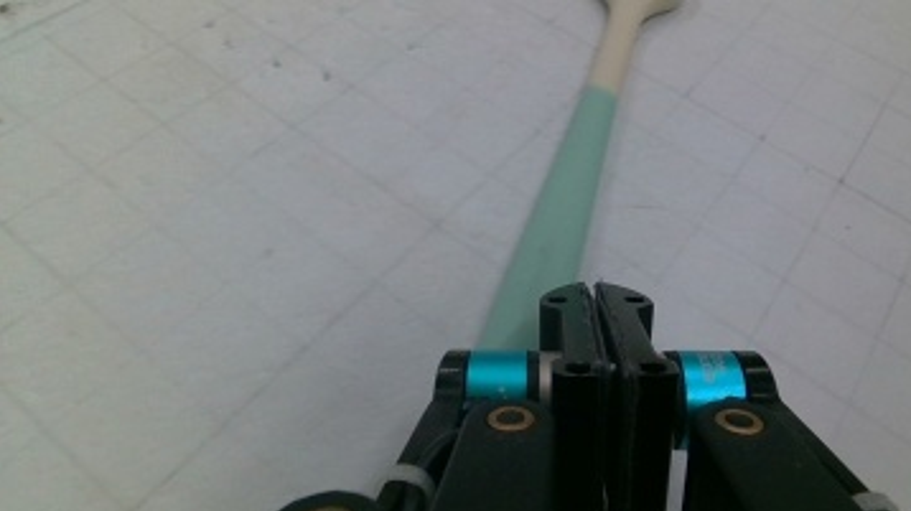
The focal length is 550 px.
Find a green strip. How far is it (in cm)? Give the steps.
Location: (550, 247)
Endpoints: (530, 213), (586, 237)
Span in the image = sqrt((586 - 530)**2 + (237 - 213)**2) = 61 px
Real span ~ 1.5 cm
Distance from the camera = focal length * real span / span in the image = 550 * 1.5 / 61 = 13.5 cm
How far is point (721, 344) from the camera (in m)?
0.121
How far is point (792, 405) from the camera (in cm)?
11.5
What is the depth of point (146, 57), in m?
0.146
